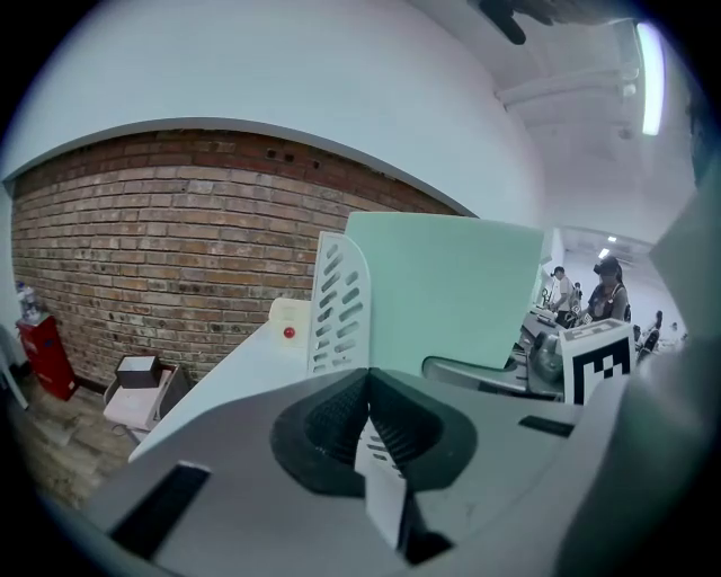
From the viewpoint of this photo, point (314,225) is 69.7 centimetres away.
The camera is separated from point (276,183) by 57.8 centimetres.
The actual distance between point (247,371) and point (220,355) is close to 56.5 centimetres.
